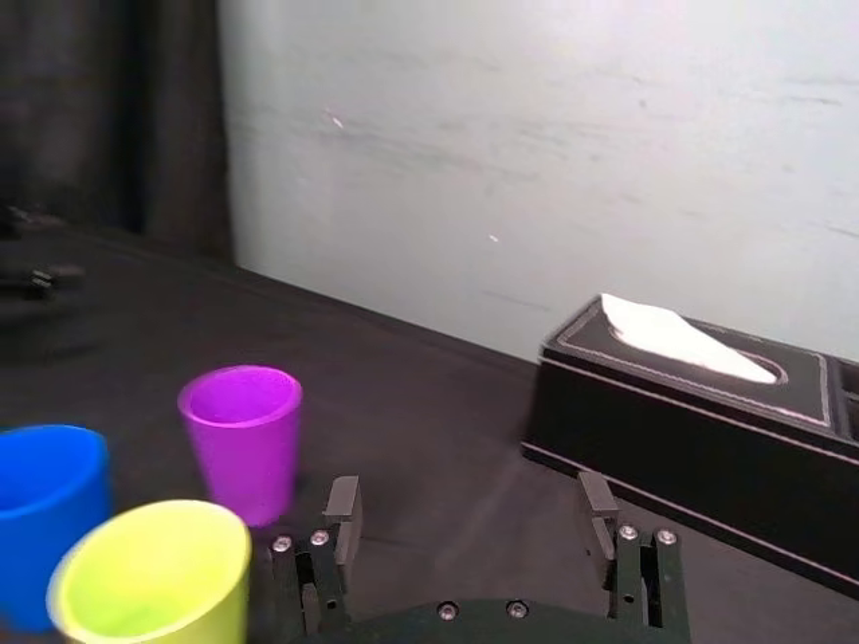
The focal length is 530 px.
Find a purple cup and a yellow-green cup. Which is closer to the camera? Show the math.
Purple cup: pixel (244, 438), depth: about 27.9 cm
Yellow-green cup: pixel (156, 576), depth: about 22.0 cm
Depths: 22.0 < 27.9
Answer: yellow-green cup
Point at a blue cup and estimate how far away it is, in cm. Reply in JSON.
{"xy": [48, 518], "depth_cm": 22.0}
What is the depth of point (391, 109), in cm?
83.5
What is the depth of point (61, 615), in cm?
17.4
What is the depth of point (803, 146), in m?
0.57
